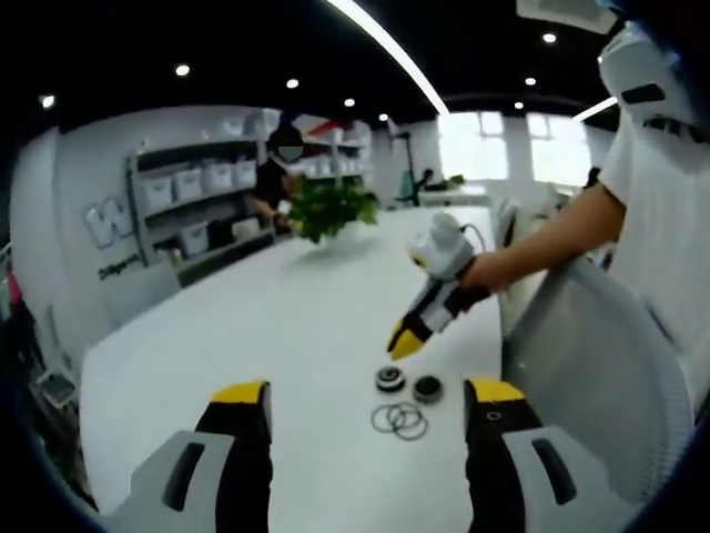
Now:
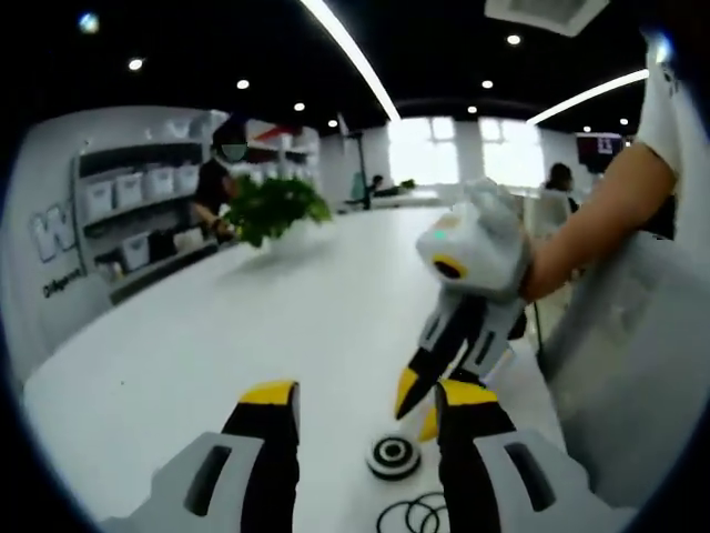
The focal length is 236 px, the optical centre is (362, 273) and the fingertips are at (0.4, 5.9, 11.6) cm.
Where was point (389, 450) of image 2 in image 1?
[387, 373]
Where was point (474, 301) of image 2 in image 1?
[438, 282]
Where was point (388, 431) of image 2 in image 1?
[388, 364]
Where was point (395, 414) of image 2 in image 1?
[387, 349]
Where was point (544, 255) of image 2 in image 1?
[482, 263]
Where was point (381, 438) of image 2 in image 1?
[383, 367]
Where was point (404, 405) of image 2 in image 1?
[391, 343]
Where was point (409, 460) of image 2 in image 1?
[397, 378]
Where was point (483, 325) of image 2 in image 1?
[436, 296]
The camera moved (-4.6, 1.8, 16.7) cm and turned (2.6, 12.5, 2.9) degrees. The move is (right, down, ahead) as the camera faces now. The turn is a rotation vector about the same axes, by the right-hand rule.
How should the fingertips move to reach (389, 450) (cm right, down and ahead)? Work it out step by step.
Match in image 1: (387, 373)
Lens distortion: too large to triangulate
Depth by eye ≈ 14.6 cm
Right of the camera ≈ 2.2 cm
Down from the camera ≈ 13.9 cm
Offset = (right, down, depth) − fingertips = (2.2, 13.9, 14.6) − (0.4, 5.9, 11.6) = (1.8, 8.0, 3.0) cm
Would the fingertips close on that exact spot? no
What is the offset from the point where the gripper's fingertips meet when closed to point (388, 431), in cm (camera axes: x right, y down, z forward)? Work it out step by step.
Match in image 1: (388, 364)
Lens distortion: too large to triangulate
Depth by eye ≈ 16.3 cm
Right of the camera ≈ 2.2 cm
Down from the camera ≈ 13.1 cm
Offset = (right, down, depth) − fingertips = (2.2, 13.1, 16.3) − (0.4, 5.9, 11.6) = (1.8, 7.2, 4.7) cm
Would the fingertips close on that exact spot? no
